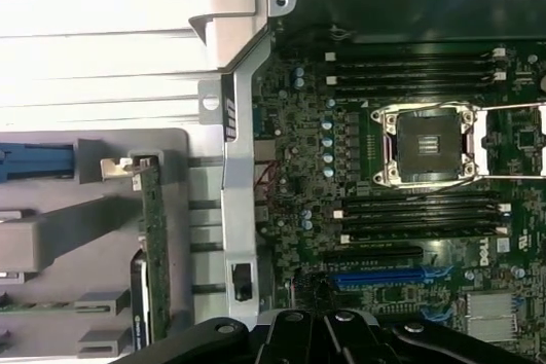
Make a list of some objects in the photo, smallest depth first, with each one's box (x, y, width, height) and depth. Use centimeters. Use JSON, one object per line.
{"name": "green circuit board", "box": [133, 156, 38, 186], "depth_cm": 29.8}
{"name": "blue plastic part", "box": [330, 266, 122, 22], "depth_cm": 36.0}
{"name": "blue plastic part", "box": [421, 307, 32, 16], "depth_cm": 36.1}

